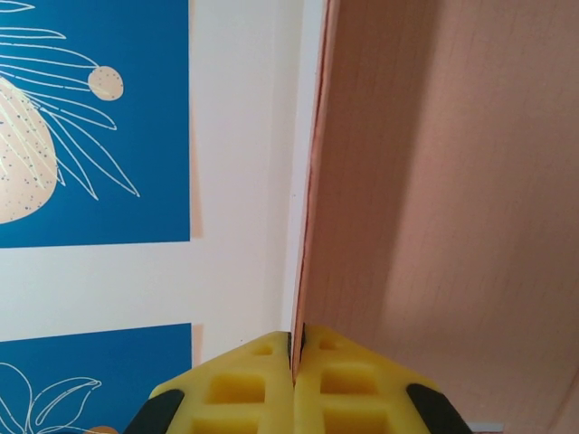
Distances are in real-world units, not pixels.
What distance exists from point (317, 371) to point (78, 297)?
0.478m

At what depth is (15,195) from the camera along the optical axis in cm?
40.0

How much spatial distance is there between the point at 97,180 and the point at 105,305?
0.551 ft

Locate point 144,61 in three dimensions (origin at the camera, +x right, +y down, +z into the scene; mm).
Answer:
(-164, -175, 397)

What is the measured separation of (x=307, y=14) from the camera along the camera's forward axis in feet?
1.306

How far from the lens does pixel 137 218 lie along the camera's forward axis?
0.445 meters

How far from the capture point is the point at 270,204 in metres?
0.487

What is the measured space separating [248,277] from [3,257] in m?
0.297

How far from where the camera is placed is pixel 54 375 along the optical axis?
47.8 cm

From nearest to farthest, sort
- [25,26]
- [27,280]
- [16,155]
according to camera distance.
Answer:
[25,26], [16,155], [27,280]

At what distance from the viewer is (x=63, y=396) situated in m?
0.490

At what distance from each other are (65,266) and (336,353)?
1.521ft

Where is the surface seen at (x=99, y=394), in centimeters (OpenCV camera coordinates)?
(-27.4, 25.5, 50.4)

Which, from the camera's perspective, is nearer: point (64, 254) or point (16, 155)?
point (16, 155)

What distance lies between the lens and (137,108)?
409mm

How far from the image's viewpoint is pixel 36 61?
36.9 centimetres

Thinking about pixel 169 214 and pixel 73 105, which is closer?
pixel 73 105
